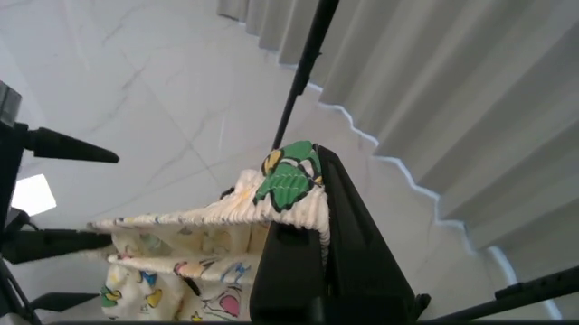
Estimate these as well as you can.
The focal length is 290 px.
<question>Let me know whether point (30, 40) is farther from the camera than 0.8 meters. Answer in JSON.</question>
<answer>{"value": true}</answer>
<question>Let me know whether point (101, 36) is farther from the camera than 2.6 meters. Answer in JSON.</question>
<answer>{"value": false}</answer>
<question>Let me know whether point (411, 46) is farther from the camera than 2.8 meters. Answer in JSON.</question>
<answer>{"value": false}</answer>
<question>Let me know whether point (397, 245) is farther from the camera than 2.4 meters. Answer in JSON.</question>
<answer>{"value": false}</answer>
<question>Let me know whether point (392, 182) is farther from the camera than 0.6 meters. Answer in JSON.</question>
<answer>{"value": true}</answer>
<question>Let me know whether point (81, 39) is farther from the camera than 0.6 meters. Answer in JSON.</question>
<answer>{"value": true}</answer>
